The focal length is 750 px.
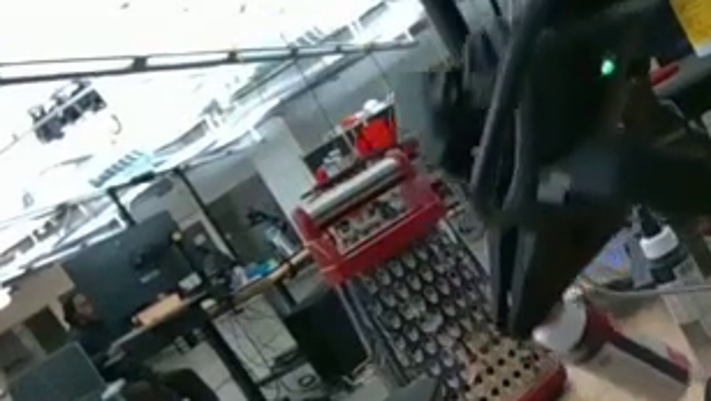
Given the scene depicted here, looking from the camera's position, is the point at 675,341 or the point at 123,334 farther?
the point at 123,334

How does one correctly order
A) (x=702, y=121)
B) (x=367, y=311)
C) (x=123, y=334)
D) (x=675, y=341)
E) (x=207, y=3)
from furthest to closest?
(x=207, y=3) → (x=123, y=334) → (x=702, y=121) → (x=367, y=311) → (x=675, y=341)

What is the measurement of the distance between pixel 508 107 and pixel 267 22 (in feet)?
16.28

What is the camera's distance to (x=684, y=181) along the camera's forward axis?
0.934ft

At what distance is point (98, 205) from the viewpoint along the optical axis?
17.145ft

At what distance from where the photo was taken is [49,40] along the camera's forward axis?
481.9 centimetres

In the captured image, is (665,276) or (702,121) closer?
(665,276)

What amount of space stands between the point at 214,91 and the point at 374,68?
103.9 cm

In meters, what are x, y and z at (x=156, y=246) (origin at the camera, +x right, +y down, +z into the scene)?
(-1.061, 0.267, 4.406)

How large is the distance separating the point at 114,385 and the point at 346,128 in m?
2.26

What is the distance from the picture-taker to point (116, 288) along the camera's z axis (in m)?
4.28

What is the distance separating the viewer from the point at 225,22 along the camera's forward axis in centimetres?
511.5

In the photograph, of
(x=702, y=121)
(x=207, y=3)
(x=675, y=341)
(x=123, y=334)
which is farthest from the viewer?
(x=207, y=3)

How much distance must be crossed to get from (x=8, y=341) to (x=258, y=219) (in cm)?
168.2

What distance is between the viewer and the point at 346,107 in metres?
5.22

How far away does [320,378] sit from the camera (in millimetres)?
4372

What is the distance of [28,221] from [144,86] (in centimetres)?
111.2

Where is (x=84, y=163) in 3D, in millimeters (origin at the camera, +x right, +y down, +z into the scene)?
(-1672, -215, 5226)

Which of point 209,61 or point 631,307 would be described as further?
point 209,61

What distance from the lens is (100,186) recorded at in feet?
17.14

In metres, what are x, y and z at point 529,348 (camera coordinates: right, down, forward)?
(0.151, 0.129, 0.635)

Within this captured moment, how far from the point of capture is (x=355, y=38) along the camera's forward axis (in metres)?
5.12

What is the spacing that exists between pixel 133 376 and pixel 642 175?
394.6 centimetres
